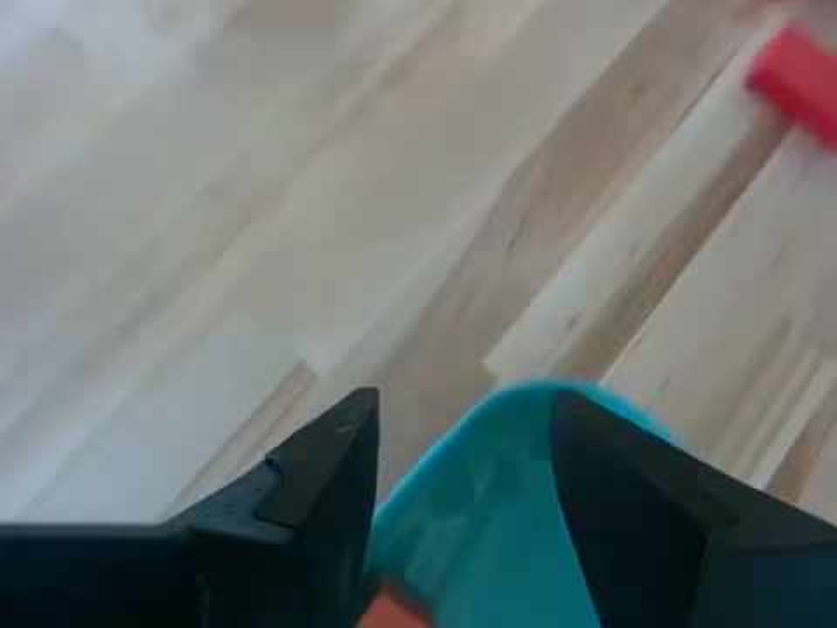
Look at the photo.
After going 20 centimeters forward, am I still short of the teal bin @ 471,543?
no

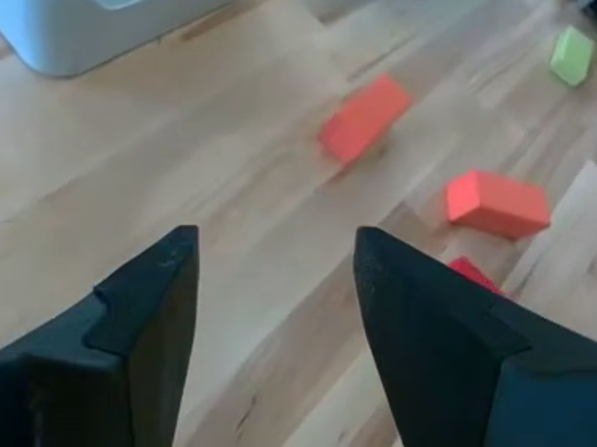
After going 30 centimeters forward, am I still short of the orange block @ 354,127?
no

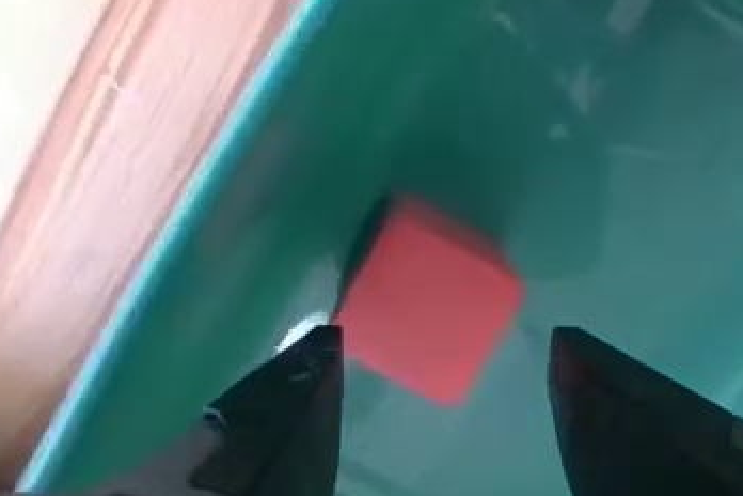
After going 10 centimeters forward, am I still short of the teal bin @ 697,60?
no

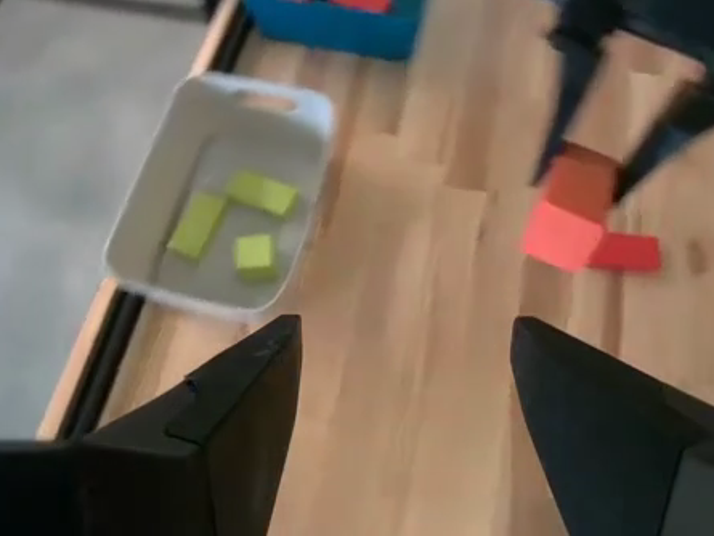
After going 20 centimeters forward, am I still short of the yellow-green cube @ 202,214?
yes

